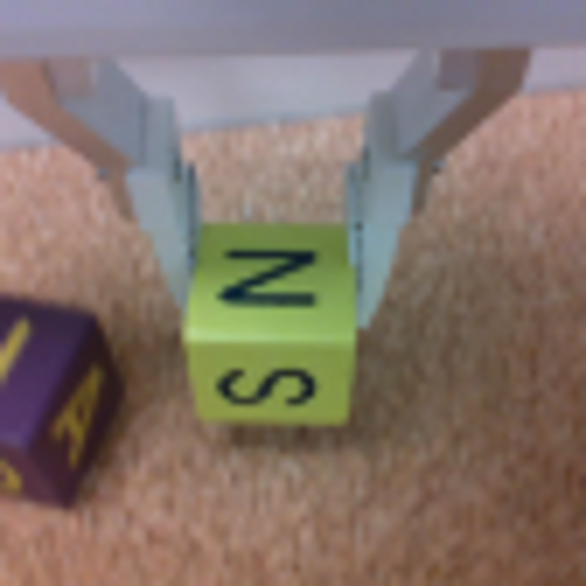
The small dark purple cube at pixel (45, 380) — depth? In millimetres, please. Depth: 153 millimetres.
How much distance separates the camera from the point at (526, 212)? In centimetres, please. Roughly 22.2 centimetres from the viewpoint.
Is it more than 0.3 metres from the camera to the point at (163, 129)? no
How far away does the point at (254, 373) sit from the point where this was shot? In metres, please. Approximately 0.162 metres.
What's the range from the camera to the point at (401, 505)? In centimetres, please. 17.0 centimetres or so.
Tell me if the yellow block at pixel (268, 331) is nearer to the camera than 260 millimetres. yes
